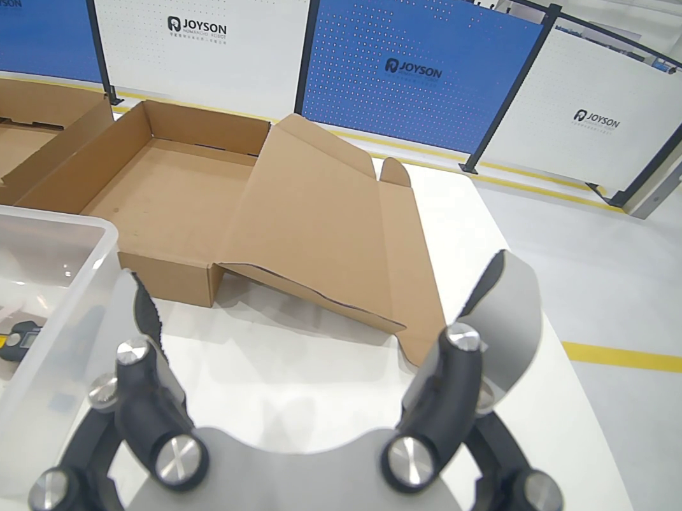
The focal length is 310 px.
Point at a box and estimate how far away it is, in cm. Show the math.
Pixel: (303, 218)
Opposite edges: (61, 163), (428, 258)
Apparent span = √((428 - 61)² + (258 - 163)²) = 379 px
Actual span ≈ 47.9 cm
Depth = focal length × actual span / apparent span = 310 × 47.9 / 379 = 39.2 cm
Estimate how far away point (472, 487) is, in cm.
24.0
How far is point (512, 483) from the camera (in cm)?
6.6
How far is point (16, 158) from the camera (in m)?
0.43
